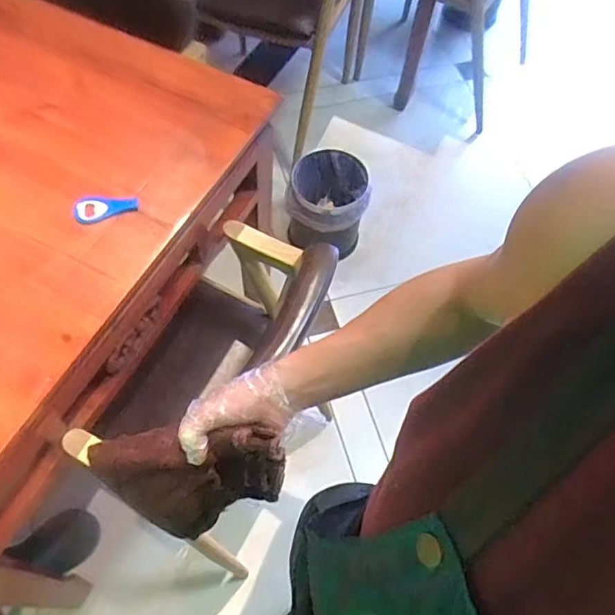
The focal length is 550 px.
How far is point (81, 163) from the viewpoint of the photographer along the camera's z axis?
85.4 cm

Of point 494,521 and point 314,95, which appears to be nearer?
point 494,521

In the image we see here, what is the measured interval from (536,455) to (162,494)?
15.45 inches

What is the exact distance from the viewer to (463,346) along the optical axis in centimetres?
48.1

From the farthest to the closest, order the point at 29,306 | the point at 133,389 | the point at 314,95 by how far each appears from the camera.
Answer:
the point at 314,95
the point at 133,389
the point at 29,306

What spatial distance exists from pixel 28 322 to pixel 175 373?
362 mm

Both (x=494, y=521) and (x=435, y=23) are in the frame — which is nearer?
(x=494, y=521)

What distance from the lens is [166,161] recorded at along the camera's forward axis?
33.72 inches

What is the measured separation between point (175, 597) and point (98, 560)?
0.20m

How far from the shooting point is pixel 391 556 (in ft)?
0.95

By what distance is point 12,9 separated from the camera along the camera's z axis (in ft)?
3.37

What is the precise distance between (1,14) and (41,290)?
627 mm

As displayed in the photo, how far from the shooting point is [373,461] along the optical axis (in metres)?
1.38

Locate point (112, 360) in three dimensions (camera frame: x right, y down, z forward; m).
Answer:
(-0.289, 0.079, 0.805)

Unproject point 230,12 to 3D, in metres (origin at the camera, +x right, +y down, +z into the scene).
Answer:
(-0.226, -0.856, 1.635)

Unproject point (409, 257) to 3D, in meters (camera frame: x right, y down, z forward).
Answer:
(0.305, -0.147, 1.682)

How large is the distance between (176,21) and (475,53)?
54.99 inches

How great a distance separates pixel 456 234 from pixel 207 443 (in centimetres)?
139.5

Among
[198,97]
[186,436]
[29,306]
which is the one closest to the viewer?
[186,436]

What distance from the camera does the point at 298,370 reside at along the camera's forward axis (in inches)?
19.63

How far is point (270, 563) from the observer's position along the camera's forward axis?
1.23 meters

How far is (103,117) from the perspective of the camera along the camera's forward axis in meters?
0.90

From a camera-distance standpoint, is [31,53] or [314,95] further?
[314,95]
